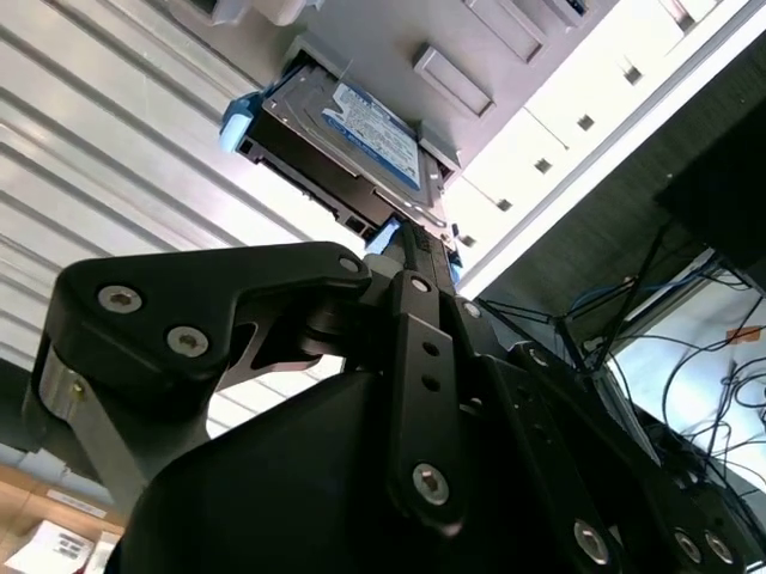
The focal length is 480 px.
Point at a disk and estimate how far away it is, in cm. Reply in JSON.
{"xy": [360, 133], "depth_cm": 23.5}
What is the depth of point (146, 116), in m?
0.33
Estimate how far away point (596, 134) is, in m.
0.33
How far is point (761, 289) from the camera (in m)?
0.93
